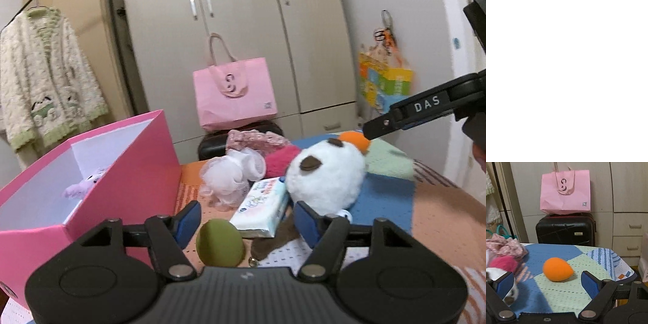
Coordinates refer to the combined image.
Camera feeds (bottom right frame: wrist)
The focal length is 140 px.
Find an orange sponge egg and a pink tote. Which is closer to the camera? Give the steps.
Orange sponge egg: at (557, 269), depth ≈ 22.1 cm
Pink tote: at (566, 193), depth ≈ 79.7 cm
Comparison: 22.1 < 79.7
Answer: orange sponge egg
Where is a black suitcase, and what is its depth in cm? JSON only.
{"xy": [565, 230], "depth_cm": 80.7}
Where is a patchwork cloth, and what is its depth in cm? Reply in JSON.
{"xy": [568, 292], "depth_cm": 21.1}
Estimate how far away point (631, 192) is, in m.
0.769
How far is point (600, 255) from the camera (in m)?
0.280
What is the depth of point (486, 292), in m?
0.076
